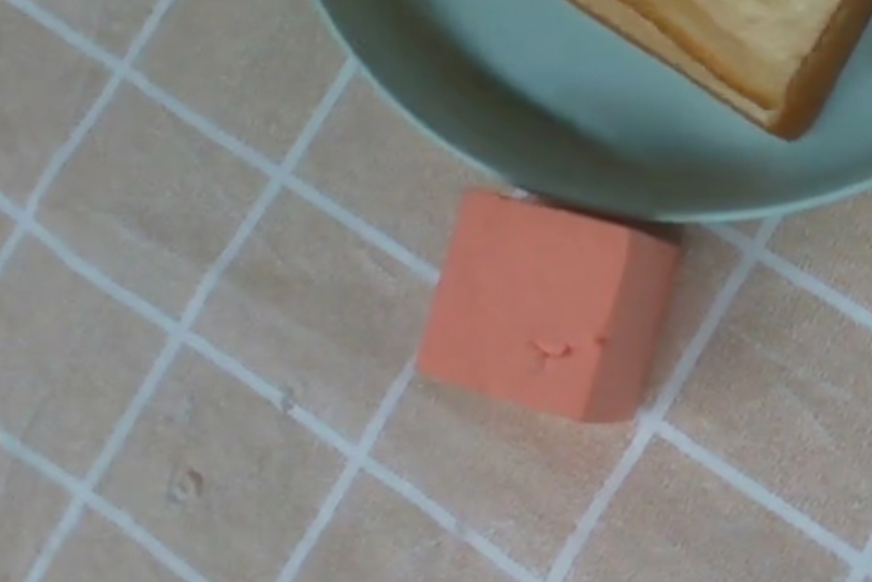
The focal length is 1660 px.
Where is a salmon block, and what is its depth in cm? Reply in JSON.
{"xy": [551, 303], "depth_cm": 30.0}
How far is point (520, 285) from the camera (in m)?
0.30
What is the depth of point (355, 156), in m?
0.35
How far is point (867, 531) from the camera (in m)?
0.31
